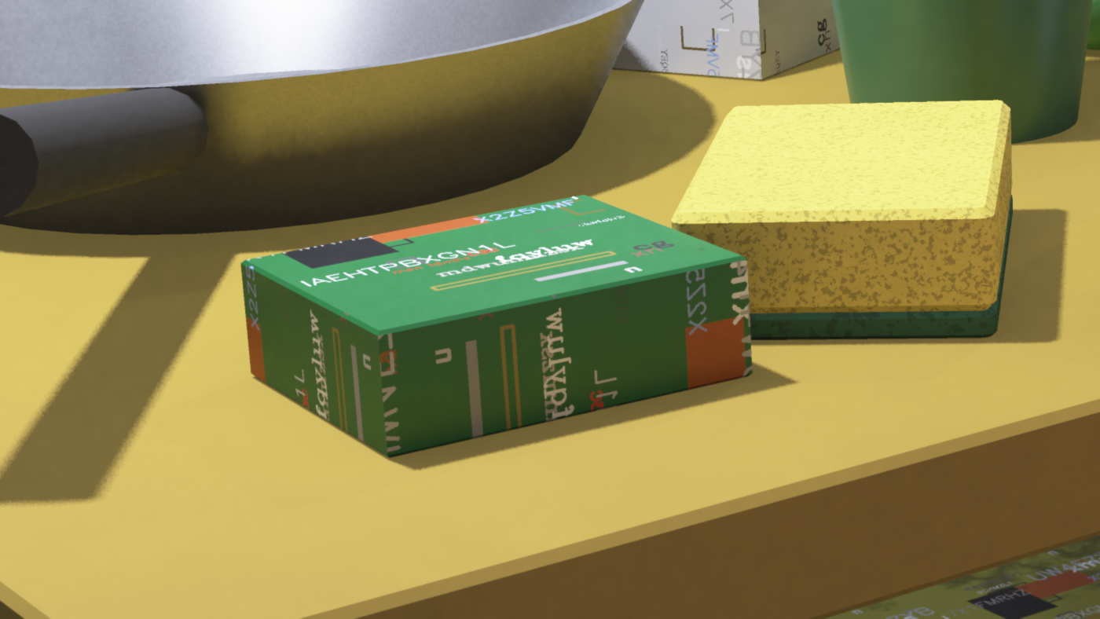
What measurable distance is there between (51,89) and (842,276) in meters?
0.224

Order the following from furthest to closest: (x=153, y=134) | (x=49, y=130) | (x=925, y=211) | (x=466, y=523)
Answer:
(x=153, y=134) > (x=925, y=211) > (x=49, y=130) > (x=466, y=523)

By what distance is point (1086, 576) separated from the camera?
7.678 feet

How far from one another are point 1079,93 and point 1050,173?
6.0 centimetres

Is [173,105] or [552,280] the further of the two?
[173,105]

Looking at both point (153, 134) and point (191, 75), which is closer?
point (153, 134)

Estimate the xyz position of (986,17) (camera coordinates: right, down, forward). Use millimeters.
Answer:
(119, -79, 850)

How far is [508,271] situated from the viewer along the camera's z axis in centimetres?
66.9

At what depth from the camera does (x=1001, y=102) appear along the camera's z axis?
2.569ft

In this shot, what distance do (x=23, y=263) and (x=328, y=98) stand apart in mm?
90

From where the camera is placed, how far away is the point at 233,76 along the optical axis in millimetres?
1004

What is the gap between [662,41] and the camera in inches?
38.63

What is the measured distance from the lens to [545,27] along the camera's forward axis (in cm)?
96.4

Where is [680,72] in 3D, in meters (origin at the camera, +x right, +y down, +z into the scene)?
(0.041, -0.074, 0.981)

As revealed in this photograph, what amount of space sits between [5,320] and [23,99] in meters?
0.073

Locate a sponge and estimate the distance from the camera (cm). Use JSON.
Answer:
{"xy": [862, 216], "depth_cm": 68.9}

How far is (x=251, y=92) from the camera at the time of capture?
0.794m

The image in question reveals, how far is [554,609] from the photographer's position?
1.913ft
